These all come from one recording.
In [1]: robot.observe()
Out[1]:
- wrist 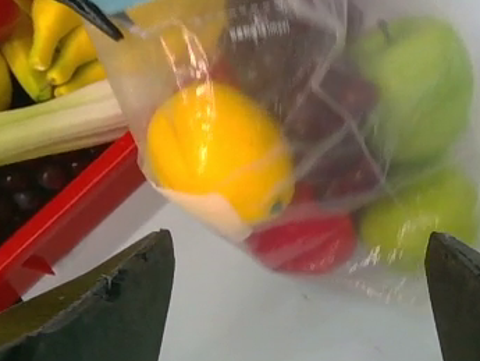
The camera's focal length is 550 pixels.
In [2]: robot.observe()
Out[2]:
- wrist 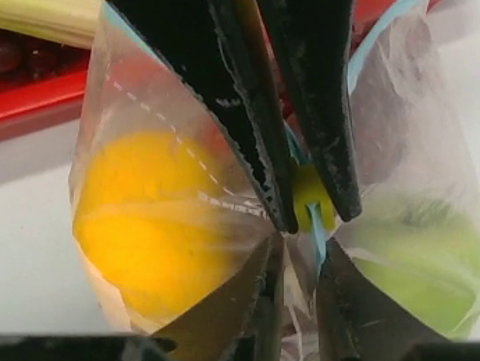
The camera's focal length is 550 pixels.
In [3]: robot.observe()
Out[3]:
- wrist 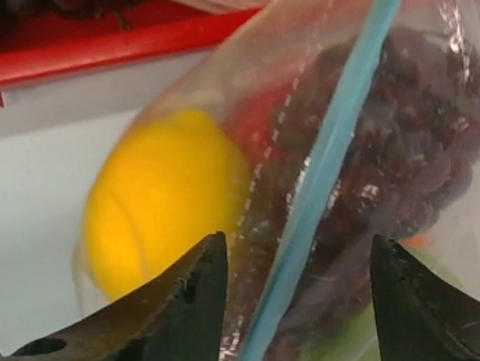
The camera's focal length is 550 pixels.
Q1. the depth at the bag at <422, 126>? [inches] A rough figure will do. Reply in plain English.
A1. The image puts the bag at <422, 126> at a depth of 7 inches.

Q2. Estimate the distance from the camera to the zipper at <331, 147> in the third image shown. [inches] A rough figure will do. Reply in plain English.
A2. The zipper at <331, 147> in the third image shown has a depth from the camera of 6 inches.

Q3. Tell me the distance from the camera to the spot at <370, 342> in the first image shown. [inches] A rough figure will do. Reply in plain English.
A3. The camera is separated from the spot at <370, 342> in the first image shown by 15 inches.

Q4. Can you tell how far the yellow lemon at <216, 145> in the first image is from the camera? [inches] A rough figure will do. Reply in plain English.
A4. The yellow lemon at <216, 145> in the first image sits 10 inches from the camera.

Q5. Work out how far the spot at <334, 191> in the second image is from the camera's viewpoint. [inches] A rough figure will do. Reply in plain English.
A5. The distance from the camera to the spot at <334, 191> in the second image is 5 inches.

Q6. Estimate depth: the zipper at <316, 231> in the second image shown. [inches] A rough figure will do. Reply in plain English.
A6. Seen from the camera, the zipper at <316, 231> in the second image shown lies at a depth of 5 inches.

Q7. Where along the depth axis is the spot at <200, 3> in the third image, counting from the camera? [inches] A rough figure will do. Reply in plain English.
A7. Seen from the camera, the spot at <200, 3> in the third image lies at a depth of 12 inches.

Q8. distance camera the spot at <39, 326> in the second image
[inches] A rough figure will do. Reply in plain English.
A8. Relative to the camera, the spot at <39, 326> in the second image sits at a depth of 13 inches.

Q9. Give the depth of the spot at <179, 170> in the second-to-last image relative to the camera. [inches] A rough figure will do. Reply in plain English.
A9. The image puts the spot at <179, 170> in the second-to-last image at a depth of 7 inches.

